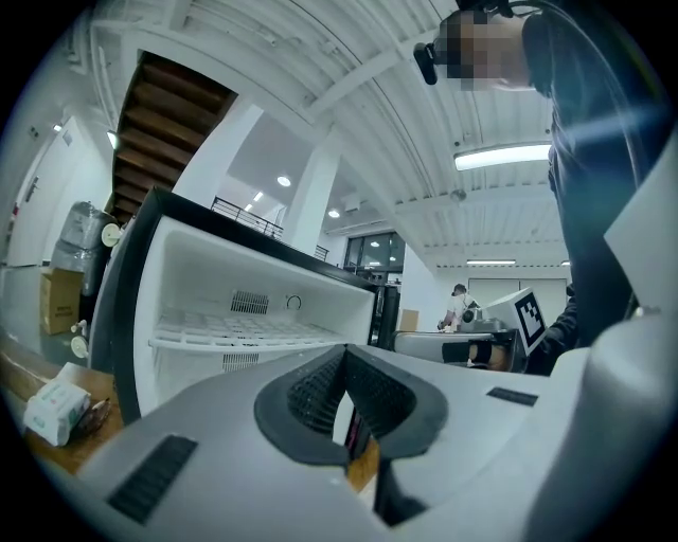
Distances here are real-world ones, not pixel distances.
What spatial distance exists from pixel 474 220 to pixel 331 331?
331.4 centimetres

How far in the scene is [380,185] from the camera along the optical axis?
2143mm

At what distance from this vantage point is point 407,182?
2099 mm

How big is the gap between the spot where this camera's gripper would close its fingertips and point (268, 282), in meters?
0.334

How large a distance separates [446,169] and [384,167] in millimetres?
830

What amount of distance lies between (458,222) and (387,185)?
1.599 meters

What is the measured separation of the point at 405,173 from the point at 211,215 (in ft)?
7.939

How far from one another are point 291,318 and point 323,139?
174.5 cm

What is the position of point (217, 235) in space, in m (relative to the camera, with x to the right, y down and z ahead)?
(-0.119, -0.031, 0.129)

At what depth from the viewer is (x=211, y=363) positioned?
26.1 cm

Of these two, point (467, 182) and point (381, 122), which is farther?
point (467, 182)

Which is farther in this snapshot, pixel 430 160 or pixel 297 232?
pixel 430 160

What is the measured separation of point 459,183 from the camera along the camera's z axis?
180.0 cm

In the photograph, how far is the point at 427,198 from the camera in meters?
2.277

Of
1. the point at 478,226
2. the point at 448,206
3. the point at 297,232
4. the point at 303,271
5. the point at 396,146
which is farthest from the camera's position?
the point at 478,226

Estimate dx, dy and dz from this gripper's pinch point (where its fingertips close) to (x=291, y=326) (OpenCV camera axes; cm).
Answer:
(-13.7, 9.7, 27.5)

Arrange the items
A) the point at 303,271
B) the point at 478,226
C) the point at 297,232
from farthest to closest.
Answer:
the point at 478,226 > the point at 297,232 > the point at 303,271

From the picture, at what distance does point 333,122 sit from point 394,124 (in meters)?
0.663

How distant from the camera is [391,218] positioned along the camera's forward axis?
262.1 centimetres

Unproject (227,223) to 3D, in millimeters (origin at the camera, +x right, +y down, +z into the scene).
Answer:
(-113, -43, 135)

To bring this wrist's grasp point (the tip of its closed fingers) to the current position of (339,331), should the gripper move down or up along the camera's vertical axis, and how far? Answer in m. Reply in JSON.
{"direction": "down", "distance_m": 0.113}

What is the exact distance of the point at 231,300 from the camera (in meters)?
0.314

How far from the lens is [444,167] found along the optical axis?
5.445 ft

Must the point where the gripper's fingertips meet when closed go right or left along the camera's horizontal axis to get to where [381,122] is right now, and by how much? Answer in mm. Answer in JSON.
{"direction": "right", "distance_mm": 402}

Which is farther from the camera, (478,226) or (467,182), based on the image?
(478,226)

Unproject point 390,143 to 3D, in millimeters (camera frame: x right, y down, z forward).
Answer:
(554, -1444, 1540)

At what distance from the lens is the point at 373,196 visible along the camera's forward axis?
216.9 centimetres
